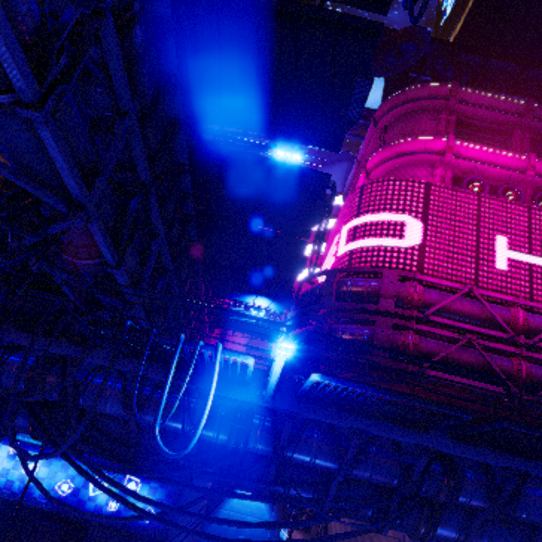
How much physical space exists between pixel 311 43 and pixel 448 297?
1606 cm

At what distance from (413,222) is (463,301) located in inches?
209

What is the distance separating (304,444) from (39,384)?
6373mm

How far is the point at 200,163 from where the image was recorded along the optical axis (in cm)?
1408

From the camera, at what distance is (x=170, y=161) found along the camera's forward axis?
13079 millimetres

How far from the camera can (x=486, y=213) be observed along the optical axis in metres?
26.5

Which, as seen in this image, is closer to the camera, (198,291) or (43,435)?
(43,435)

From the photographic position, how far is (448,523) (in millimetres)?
11946

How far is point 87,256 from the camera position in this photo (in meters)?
10.5

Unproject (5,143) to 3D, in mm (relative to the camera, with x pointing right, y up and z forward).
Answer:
(-4073, 1958, 7145)

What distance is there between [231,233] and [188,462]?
926cm

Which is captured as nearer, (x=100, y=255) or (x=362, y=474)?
(x=100, y=255)

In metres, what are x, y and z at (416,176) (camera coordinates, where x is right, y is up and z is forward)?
(9.05, 5.97, 29.73)

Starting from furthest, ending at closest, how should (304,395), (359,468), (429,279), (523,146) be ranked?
(523,146) → (429,279) → (359,468) → (304,395)

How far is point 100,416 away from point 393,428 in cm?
713

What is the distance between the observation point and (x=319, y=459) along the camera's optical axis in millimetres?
11270

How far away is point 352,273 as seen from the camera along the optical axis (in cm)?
2587

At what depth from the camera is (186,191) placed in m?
15.6

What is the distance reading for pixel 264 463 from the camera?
12000 mm

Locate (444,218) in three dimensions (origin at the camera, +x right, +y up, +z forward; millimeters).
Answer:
(9464, 2944, 26139)

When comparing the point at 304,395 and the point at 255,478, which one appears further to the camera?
the point at 255,478

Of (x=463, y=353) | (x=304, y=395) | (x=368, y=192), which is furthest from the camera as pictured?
(x=368, y=192)

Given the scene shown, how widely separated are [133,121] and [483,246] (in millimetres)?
21652
